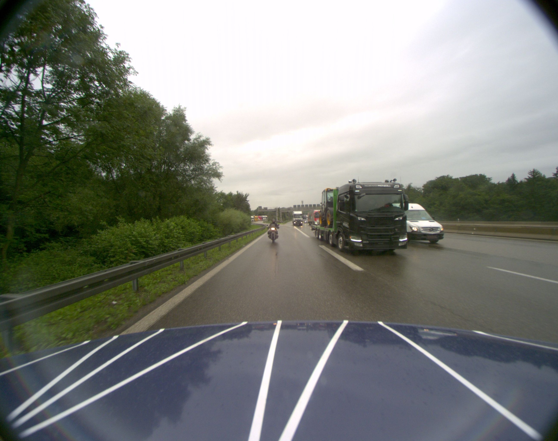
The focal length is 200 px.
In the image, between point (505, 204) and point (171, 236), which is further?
point (505, 204)

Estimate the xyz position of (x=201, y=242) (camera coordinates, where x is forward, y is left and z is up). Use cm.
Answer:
(1880, 756, -190)

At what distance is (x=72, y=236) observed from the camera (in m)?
26.2

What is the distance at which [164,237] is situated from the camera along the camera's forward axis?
13822mm

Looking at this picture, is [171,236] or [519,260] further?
[171,236]

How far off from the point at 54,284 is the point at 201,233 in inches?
466

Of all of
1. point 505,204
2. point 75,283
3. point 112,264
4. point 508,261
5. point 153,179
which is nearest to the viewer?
point 508,261

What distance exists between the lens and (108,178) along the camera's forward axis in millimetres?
19089

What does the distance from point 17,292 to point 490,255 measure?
17105 millimetres

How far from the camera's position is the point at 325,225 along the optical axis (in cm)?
1465

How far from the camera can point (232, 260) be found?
28.8ft

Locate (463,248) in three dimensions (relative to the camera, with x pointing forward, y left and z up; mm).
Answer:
(10308, -9637, -1354)

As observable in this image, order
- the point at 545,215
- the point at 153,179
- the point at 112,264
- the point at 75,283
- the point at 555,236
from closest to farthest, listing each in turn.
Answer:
the point at 75,283, the point at 112,264, the point at 555,236, the point at 153,179, the point at 545,215

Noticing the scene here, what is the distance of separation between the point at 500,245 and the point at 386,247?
8790mm

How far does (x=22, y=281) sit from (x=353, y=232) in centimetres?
1108

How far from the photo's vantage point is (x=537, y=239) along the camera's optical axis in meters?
13.7

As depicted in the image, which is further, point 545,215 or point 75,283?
point 545,215

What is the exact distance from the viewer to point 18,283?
612 centimetres

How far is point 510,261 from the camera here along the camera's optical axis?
284 inches

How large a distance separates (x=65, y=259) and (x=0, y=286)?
2199mm

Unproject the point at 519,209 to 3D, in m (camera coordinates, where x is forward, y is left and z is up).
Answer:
(71.77, -87.71, 4.70)

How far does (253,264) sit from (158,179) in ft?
56.3

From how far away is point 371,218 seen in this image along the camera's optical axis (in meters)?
8.11
